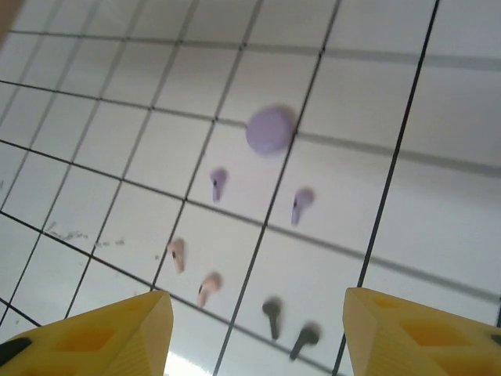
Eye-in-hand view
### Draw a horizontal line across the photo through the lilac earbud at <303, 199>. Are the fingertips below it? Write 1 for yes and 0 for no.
1.

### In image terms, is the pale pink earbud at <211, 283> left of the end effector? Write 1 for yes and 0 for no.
1

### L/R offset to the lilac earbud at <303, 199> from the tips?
Right: 0.049 m.

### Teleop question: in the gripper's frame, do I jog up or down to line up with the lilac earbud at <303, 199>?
Down.

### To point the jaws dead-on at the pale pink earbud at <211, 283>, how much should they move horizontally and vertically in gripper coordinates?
Left: 0.041 m, then down: 0.146 m.

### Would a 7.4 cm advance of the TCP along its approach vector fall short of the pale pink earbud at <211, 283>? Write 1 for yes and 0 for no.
1

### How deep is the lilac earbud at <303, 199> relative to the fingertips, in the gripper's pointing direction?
0.199 m.

